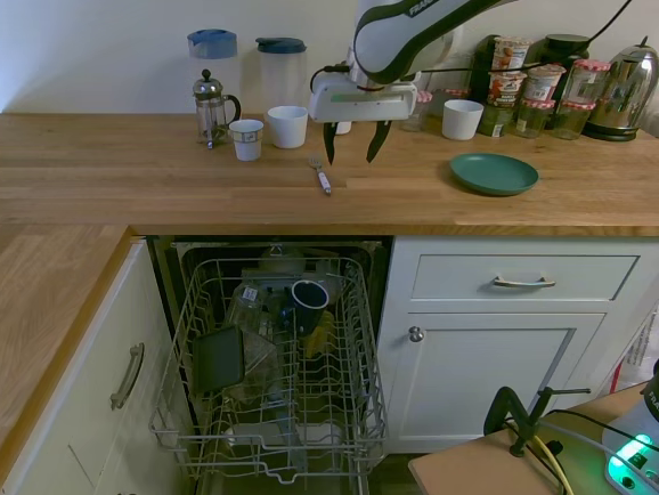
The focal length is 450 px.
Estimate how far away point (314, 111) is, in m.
0.796
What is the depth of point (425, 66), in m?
0.655
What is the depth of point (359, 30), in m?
0.617
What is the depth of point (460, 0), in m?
0.522
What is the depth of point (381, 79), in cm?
63.6
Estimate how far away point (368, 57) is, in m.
0.618
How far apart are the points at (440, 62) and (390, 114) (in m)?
0.171
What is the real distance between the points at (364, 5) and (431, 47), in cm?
14.3
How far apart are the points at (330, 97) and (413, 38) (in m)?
0.227
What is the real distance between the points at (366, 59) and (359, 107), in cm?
18.9
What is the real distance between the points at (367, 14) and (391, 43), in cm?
6.0
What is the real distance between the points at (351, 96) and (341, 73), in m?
0.043
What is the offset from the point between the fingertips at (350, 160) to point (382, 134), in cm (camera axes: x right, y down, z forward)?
5.7, -4.1, -4.2
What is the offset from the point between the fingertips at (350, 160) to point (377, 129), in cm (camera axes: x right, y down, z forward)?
4.7, -4.8, -4.6
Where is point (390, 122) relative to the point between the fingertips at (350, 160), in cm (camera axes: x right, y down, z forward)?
6.9, -5.8, -5.6
